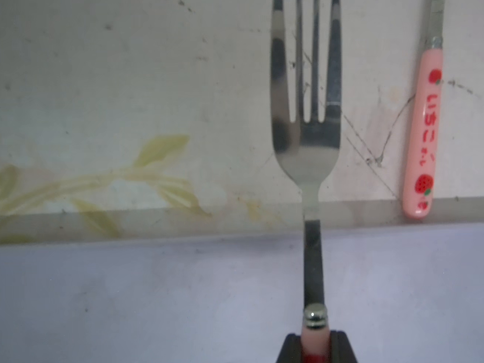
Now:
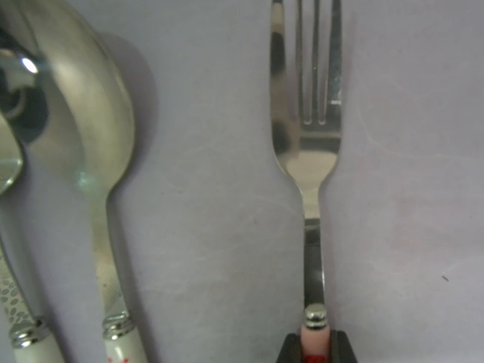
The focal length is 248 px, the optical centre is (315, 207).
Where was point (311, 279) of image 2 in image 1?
moved
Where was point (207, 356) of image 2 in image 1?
out of view
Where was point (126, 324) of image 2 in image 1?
out of view
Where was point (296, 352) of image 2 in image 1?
on the gripper
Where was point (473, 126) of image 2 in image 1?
out of view
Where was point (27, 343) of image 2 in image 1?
out of view
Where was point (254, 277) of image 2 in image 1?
out of view
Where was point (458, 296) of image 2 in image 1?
out of view
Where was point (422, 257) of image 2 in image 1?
out of view
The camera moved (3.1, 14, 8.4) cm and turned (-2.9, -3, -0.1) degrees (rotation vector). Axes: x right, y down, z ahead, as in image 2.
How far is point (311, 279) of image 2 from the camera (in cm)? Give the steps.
Same point in image 1: it moved, so can't triangulate
Depth ≈ 8.9 cm
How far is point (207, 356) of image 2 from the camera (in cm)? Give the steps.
Same point in image 1: out of view, so can't triangulate
Depth ≈ 9.9 cm
